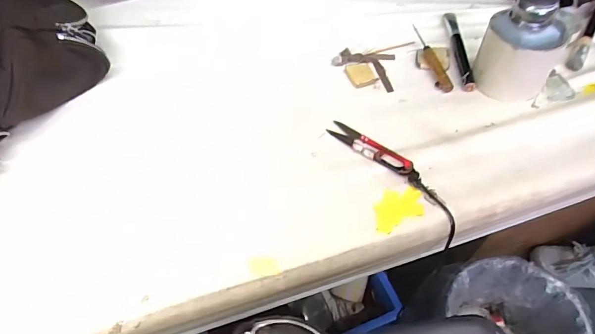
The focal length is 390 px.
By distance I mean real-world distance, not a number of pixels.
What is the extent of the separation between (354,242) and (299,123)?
0.507ft

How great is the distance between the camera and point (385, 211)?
1.212ft

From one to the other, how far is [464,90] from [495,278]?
46.1 cm

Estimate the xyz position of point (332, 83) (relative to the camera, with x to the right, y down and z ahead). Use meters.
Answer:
(0.042, -0.102, 0.477)

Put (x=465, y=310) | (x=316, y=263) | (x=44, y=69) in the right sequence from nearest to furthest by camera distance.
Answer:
1. (x=316, y=263)
2. (x=44, y=69)
3. (x=465, y=310)

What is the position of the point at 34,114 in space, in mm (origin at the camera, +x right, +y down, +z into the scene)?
(-292, -58, 436)

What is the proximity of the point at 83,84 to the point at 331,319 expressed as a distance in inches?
25.80

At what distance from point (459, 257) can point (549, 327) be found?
0.627ft

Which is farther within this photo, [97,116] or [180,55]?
[180,55]

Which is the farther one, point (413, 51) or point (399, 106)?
point (413, 51)

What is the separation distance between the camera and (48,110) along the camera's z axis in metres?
0.450

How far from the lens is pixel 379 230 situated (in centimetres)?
36.0

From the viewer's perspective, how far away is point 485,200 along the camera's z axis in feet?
1.206

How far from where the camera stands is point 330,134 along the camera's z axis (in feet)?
1.397

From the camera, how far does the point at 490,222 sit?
0.378 metres

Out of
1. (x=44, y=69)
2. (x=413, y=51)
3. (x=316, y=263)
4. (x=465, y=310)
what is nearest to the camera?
(x=316, y=263)

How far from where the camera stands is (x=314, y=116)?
0.448m

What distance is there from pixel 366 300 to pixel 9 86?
73.5cm

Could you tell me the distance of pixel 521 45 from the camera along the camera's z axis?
397 mm

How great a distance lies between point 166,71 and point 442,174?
0.363 metres

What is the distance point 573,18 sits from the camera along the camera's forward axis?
0.499m

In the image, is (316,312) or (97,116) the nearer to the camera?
(97,116)

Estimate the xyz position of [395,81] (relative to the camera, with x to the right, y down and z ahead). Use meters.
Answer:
(0.117, -0.103, 0.470)
